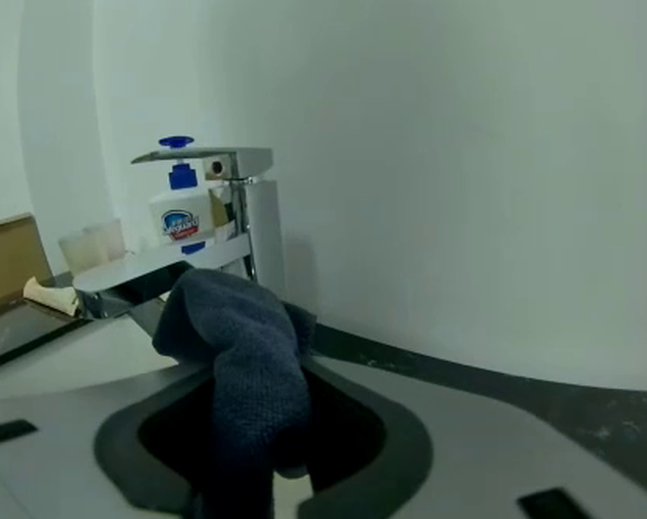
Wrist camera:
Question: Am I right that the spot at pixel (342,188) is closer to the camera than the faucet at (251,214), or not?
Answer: No.

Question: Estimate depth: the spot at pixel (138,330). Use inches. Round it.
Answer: Roughly 9in from the viewpoint.

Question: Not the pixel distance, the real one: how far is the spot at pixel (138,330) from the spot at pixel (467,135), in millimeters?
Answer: Roughly 384mm.

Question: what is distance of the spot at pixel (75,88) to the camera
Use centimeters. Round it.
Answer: 28cm or so.

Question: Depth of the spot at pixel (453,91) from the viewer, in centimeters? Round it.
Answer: It's 14cm away.

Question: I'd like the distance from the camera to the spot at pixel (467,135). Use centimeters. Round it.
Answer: I'd estimate 15cm.

